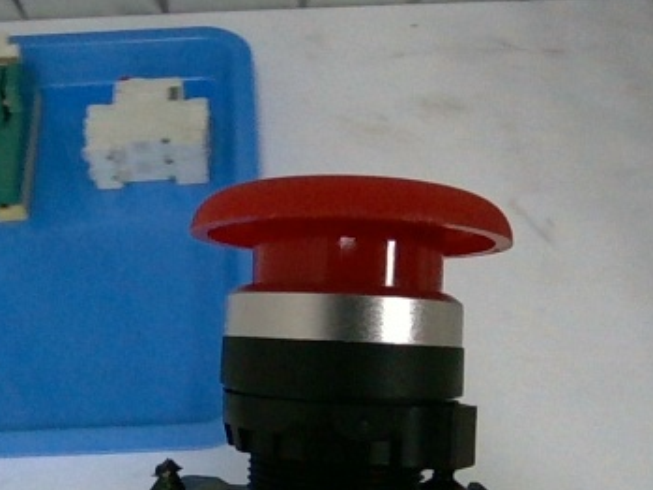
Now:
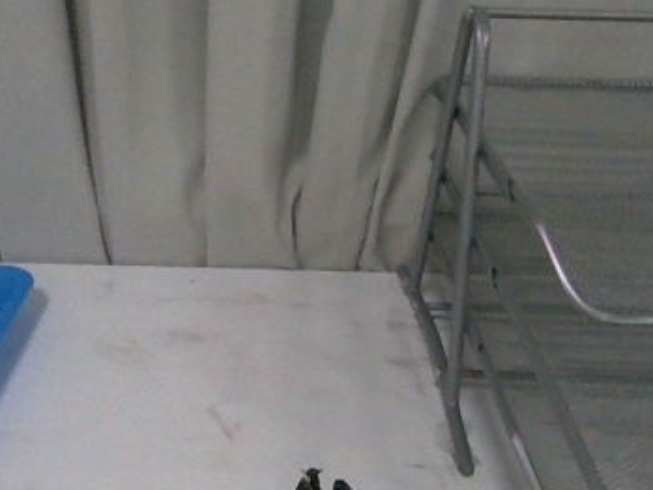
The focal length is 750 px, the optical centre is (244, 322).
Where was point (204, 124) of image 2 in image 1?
out of view
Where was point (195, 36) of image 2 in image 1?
out of view
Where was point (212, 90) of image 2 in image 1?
out of view
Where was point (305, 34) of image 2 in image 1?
out of view
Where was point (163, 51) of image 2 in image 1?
out of view
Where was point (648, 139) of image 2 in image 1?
out of view
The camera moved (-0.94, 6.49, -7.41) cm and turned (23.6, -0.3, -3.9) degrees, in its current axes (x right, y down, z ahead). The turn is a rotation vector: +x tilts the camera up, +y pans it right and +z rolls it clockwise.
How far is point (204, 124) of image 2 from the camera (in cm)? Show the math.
In image 1: out of view, so can't triangulate
Depth by eye ≈ 64.0 cm
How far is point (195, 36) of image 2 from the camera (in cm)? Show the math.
In image 1: out of view, so can't triangulate
Depth by eye ≈ 59.8 cm
